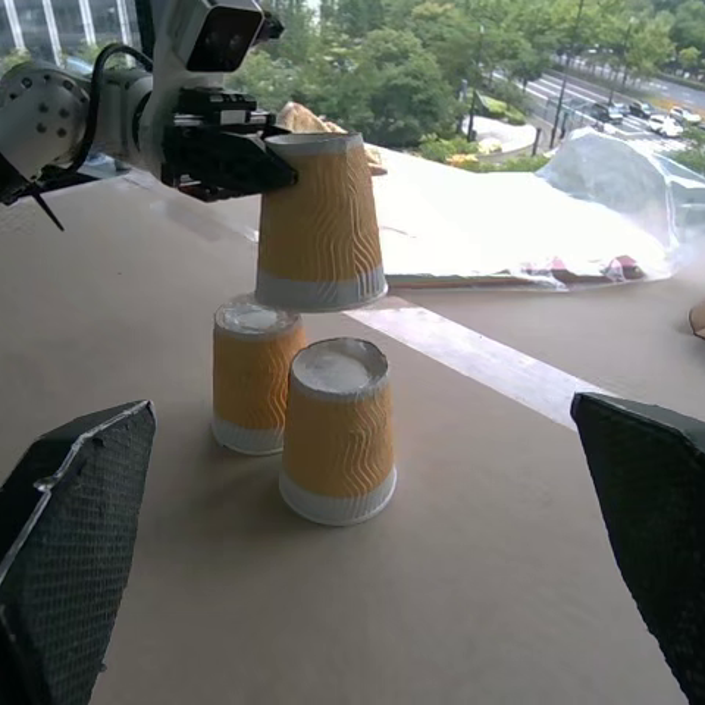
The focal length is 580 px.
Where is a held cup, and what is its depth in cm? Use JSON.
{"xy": [317, 222], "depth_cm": 29.7}
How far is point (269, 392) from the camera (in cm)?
35.0
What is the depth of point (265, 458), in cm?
36.5
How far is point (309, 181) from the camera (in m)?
0.291
